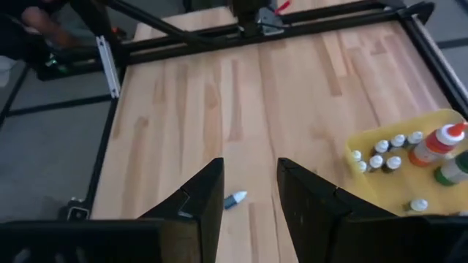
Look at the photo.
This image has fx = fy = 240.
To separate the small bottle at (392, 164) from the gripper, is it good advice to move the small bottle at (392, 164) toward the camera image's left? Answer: No
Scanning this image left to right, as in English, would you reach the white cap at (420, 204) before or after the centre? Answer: After
